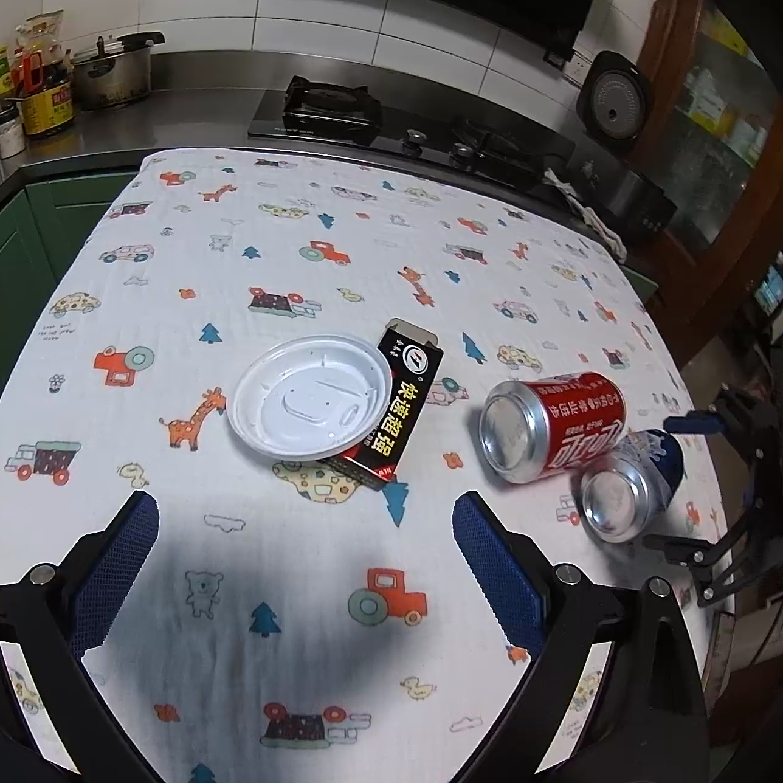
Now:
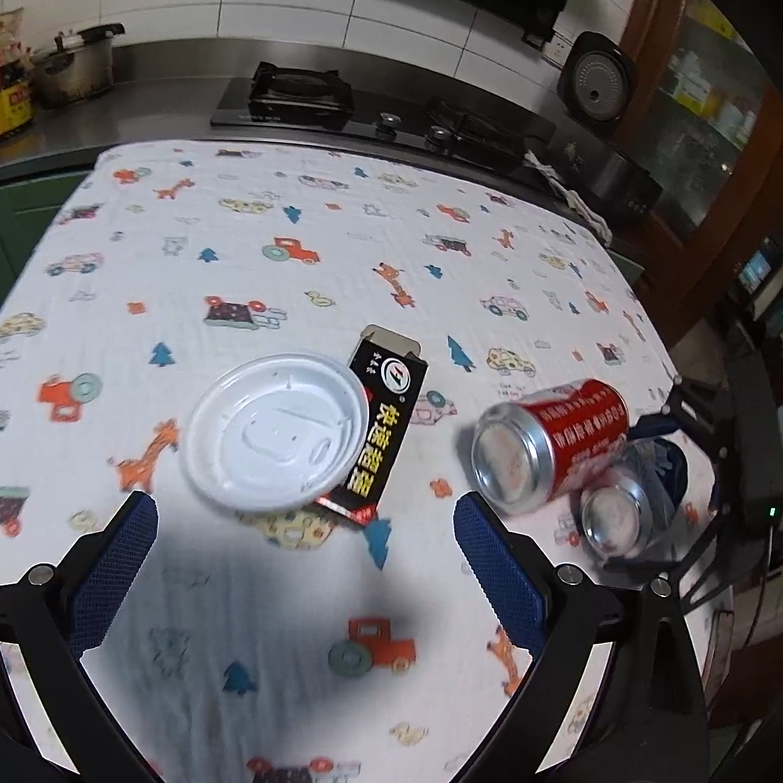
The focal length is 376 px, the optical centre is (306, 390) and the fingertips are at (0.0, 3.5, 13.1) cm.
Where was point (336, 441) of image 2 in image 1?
[363, 407]
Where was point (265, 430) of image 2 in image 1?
[302, 397]
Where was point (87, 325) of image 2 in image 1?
[140, 306]
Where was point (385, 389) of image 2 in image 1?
[405, 370]
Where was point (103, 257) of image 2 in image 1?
[154, 249]
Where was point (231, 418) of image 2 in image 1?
[272, 388]
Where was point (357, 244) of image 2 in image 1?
[384, 249]
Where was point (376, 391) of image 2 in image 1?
[398, 371]
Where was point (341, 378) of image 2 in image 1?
[369, 356]
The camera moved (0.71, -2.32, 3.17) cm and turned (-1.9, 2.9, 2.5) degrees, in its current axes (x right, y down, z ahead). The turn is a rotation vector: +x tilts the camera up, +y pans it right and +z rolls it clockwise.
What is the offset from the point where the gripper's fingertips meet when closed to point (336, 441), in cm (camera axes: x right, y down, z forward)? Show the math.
In image 1: (363, 407)
Lens distortion: small
Without the rotation = (363, 407) rotated by (1.9, -2.9, -2.5) degrees = (344, 392)
Shift in y = 392 − 441 = -49 px
Pixels from centre = 392 − 390 = 2 px
Depth = (focal length × move down − pixels from centre × move ahead) / shift = (376 × (-2.32) − 2 × 3.17) / (-49) = (-872.32 − 6.34) / (-49) = -878.66 / (-49) = 17.9 cm
Right of the camera = (x − centre x) × depth / focal length = (336 − 306) × 17.9 / 376 = 1.4 cm
Down from the camera = (y − centre y) × depth / focal length = (441 − 390) × 17.9 / 376 = 2.4 cm
From the fingertips = (right, down, depth) − fingertips = (1.4, 2.4, 17.9) − (0.0, 3.5, 13.1) = (1.4, -1.1, 4.8) cm
Would the fingertips close on that exact spot? no
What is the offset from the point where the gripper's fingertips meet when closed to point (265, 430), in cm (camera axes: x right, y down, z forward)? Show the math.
In image 1: (302, 397)
Lens distortion: small
Without the rotation = (302, 397) rotated by (1.9, -2.9, -2.5) degrees = (283, 385)
Shift in y = 385 − 430 = -45 px
Pixels from centre = 385 − 390 = -5 px
Depth = (focal length × move down − pixels from centre × move ahead) / shift = (376 × (-2.32) − (-5) × 3.17) / (-45) = (-872.32 − (-15.85)) / (-45) = -856.47 / (-45) = 19.0 cm
Right of the camera = (x − centre x) × depth / focal length = (265 − 306) × 19.0 / 376 = -2.1 cm
Down from the camera = (y − centre y) × depth / focal length = (430 − 390) × 19.0 / 376 = 2.0 cm
From the fingertips = (right, down, depth) − fingertips = (-2.1, 2.0, 19.0) − (0.0, 3.5, 13.1) = (-2.1, -1.5, 5.9) cm
Would the fingertips close on that exact spot? no
